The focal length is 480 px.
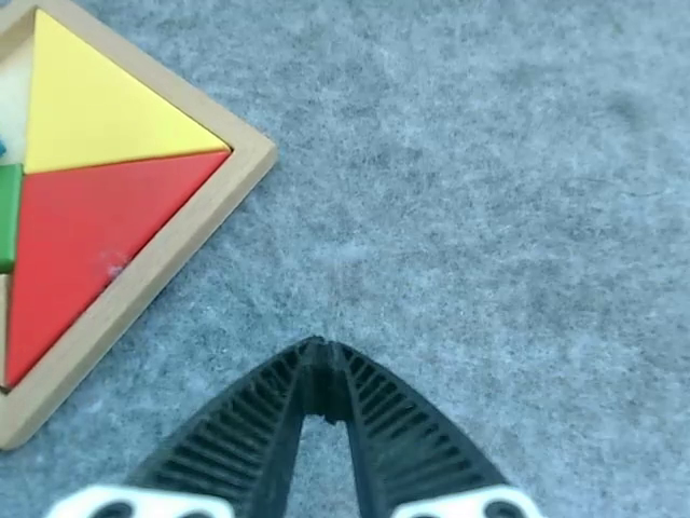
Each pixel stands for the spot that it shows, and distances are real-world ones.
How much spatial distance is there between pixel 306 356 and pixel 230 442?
0.103 feet

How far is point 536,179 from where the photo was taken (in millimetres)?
164

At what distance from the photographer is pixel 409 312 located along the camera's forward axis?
0.503 ft

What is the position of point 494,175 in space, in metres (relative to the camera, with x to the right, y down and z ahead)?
(0.046, -0.029, 0.165)

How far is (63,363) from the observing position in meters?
0.142

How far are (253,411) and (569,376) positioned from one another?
3.86 inches

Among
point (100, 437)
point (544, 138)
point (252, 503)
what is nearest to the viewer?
point (252, 503)

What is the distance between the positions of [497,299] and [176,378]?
10.3cm

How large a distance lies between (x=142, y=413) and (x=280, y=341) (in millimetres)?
45

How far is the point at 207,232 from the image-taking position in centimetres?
15.9

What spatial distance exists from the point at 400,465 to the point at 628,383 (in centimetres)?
9.5

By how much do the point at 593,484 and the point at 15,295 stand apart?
0.179 m

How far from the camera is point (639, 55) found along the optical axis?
7.02 inches

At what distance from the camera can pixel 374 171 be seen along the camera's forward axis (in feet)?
0.549

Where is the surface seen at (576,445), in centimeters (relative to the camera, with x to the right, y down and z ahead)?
(6.4, 5.4, 14.2)

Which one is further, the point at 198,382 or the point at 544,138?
the point at 544,138

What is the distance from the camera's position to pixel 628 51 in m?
0.179

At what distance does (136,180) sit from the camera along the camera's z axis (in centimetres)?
15.8

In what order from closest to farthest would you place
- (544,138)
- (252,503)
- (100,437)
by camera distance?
(252,503)
(100,437)
(544,138)

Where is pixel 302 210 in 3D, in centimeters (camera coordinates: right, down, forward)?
(-1.9, -1.6, 16.4)

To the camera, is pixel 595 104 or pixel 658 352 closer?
pixel 658 352

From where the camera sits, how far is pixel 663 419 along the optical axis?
14.3 cm

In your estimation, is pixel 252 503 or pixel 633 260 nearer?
pixel 252 503
